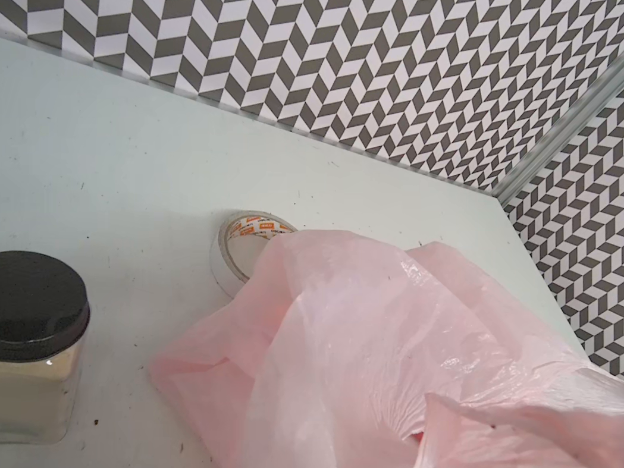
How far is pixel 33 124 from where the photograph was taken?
384 mm

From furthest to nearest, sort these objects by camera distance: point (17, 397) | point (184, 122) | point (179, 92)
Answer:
1. point (179, 92)
2. point (184, 122)
3. point (17, 397)

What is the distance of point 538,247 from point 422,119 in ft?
1.166

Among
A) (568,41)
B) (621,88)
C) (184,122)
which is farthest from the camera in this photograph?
(621,88)

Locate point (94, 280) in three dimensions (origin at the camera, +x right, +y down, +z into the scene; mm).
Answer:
(-151, 35, 315)

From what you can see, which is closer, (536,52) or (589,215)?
(536,52)

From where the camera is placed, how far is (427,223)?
1.880 ft

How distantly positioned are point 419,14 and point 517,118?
281 millimetres

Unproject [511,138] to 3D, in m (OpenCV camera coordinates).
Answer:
(0.367, -0.160, 0.700)

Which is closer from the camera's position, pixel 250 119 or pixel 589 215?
pixel 250 119

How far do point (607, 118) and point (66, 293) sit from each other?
806mm

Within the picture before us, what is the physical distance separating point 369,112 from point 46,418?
50.0cm

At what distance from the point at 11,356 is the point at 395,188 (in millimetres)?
489

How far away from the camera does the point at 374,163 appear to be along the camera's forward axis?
0.599 m

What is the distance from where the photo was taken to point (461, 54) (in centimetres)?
55.7

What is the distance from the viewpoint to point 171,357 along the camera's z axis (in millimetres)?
286

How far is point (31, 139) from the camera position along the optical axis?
37.2cm

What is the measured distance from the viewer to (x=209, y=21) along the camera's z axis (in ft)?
1.527

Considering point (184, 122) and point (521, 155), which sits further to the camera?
point (521, 155)

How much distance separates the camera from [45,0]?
0.428 meters

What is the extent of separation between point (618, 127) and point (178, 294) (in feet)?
2.407

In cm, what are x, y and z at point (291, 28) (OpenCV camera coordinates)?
(-1.5, -20.9, 48.6)

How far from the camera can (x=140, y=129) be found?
429 mm
